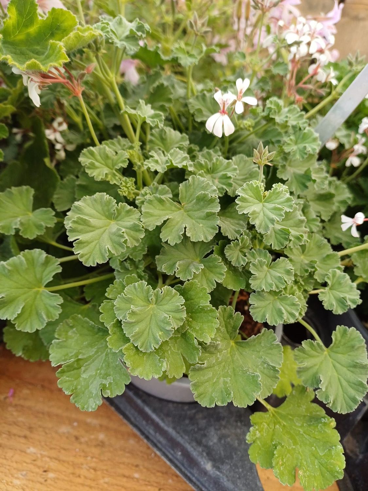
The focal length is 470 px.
Could you tell me how long the white flower located at 221,116 is in the real world (m)? Digits only.
0.026
Guess how far the grey plastic pot is from the lens. [m] Digits only.
0.305
Could you tell me whether the scented geranium leaf located at 236,365 would fit into a gap 0.1 m wide? True or false?
True
Width of the leaf stem located at 79,282 please. [m] Digits only.
0.003
Depth to the leaf stem located at 79,282, please. [m] Digits only.
0.301
